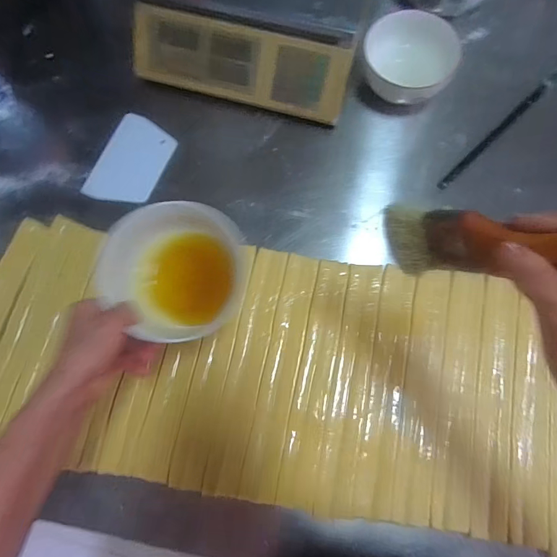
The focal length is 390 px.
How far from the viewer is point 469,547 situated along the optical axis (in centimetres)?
45.8

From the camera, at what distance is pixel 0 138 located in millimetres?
637

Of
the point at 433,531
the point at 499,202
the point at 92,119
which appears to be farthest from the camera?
the point at 92,119

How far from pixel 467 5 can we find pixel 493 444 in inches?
27.41

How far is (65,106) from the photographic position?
689 mm

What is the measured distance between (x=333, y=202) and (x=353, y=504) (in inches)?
15.88

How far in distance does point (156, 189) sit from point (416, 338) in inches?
17.13

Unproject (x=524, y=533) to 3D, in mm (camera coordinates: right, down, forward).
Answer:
(284, 296, 457)

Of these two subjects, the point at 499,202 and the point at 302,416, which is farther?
the point at 499,202

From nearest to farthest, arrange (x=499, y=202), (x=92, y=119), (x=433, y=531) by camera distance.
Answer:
(x=433, y=531) → (x=499, y=202) → (x=92, y=119)

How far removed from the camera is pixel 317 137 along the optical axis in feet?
2.05

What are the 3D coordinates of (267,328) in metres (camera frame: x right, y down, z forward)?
(-0.015, 0.068, 0.532)

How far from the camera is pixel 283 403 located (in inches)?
19.92

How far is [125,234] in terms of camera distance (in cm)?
40.6

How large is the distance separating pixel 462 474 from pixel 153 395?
0.40m

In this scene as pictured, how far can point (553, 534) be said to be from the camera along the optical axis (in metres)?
0.46

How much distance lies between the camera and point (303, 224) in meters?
0.58

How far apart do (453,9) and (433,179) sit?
0.33 meters

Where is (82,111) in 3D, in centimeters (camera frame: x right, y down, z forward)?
(-36.1, -30.7, 71.4)

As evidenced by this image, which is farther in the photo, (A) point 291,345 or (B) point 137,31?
(B) point 137,31

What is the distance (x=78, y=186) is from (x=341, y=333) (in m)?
0.46

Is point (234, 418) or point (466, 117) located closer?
point (234, 418)

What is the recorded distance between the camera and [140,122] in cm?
62.0
